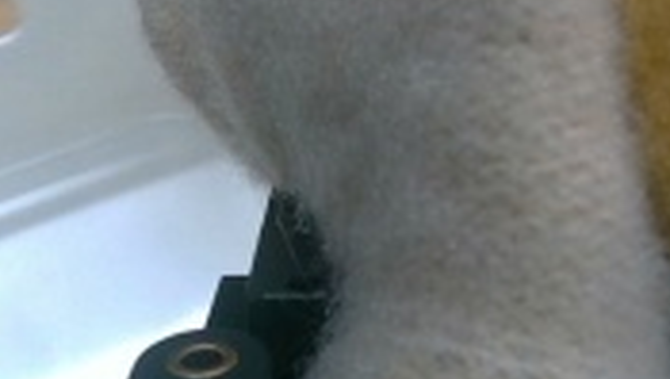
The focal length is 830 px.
What's the distance from my viewpoint to the spot at pixel (453, 197), in inches?
2.8 inches.

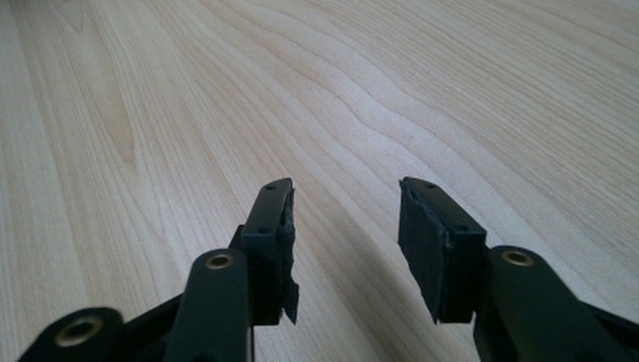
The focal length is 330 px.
What's the distance from my viewpoint to the spot at pixel (41, 180), in inches?
7.0 inches.

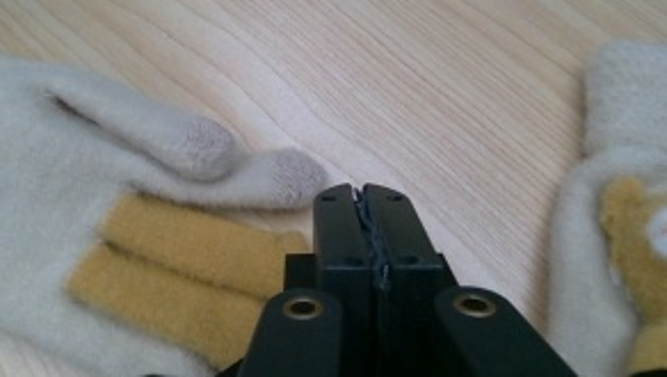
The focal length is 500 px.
What's the distance from my viewpoint to the spot at pixel (199, 222), in inches?
5.9 inches.

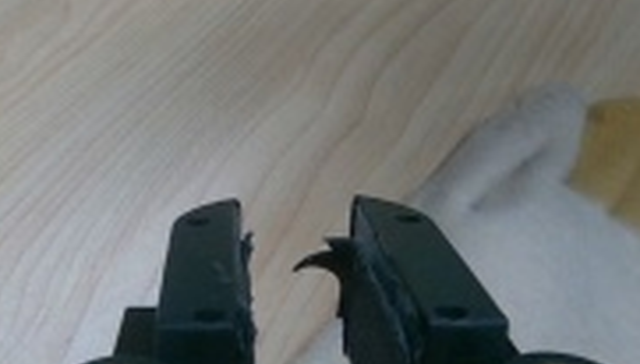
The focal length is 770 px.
What's the distance from my viewpoint to the spot at pixel (394, 245), in inches?
3.8 inches.

